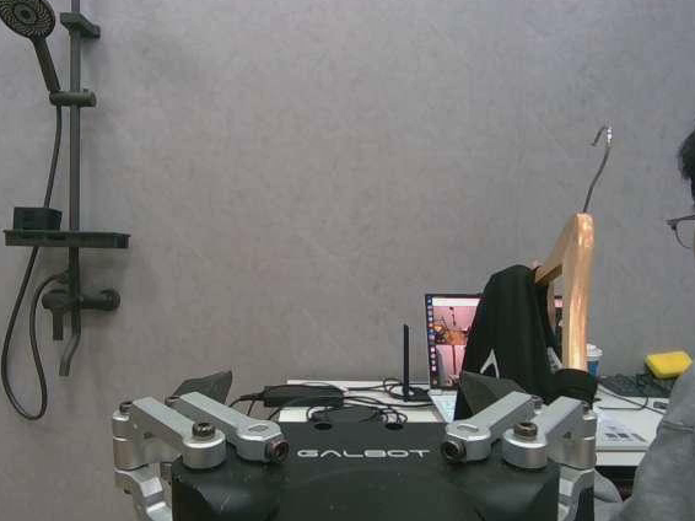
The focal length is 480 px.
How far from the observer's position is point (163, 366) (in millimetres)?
1291

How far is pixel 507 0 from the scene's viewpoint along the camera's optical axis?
4.338ft

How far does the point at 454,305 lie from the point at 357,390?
0.315 meters

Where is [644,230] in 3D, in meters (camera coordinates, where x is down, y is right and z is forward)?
(-0.083, 0.820, 1.366)

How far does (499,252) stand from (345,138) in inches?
20.57

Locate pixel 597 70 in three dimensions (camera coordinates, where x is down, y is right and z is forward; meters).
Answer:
(-0.516, 0.678, 1.343)

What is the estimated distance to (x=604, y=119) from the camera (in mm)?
1341

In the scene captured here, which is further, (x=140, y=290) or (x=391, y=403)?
(x=140, y=290)

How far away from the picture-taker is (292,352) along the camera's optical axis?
4.305 feet

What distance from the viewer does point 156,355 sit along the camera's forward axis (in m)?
1.289

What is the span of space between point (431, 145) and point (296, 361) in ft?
2.279

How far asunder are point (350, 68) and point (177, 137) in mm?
501

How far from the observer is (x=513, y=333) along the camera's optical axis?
1.550 feet

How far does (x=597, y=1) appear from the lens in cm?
133.8

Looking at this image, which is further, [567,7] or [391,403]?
[567,7]

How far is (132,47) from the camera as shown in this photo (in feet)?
4.149

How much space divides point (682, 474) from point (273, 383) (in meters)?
1.055

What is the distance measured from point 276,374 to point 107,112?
84.5 centimetres

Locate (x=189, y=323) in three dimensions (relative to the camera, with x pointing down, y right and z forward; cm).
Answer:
(17.3, -43.2, 129.3)

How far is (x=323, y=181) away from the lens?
1305 mm

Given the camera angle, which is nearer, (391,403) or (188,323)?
(391,403)
